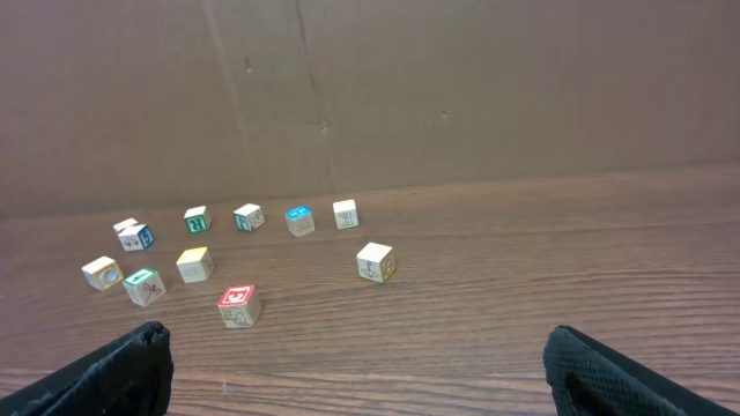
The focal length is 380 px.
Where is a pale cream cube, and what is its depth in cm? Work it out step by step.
Location: (197, 266)
Endpoints: (189, 249), (202, 280)
Span in pixels = sqrt((202 - 189)^2 + (280 - 249)^2) = 34 px
True span ≈ 4.2 cm
Distance from the camera = focal length * true span / span in pixels = 380 * 4.2 / 34 = 46.9 cm
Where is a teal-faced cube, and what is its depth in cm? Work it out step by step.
Location: (248, 215)
Endpoints: (235, 222), (262, 213)
Span in pixels = sqrt((262 - 235)^2 + (222 - 213)^2) = 28 px
True span ≈ 4.1 cm
Distance from the camera = focal length * true span / span in pixels = 380 * 4.1 / 28 = 55.6 cm
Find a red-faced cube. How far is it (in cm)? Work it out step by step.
Location: (239, 299)
Endpoints: (219, 306), (259, 306)
Span in pixels = 259 - 219 = 40 px
True span ≈ 3.9 cm
Distance from the camera = focal length * true span / span in pixels = 380 * 3.9 / 40 = 37.0 cm
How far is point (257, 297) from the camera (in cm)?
39.0
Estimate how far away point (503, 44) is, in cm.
51.8
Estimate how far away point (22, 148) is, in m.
0.740
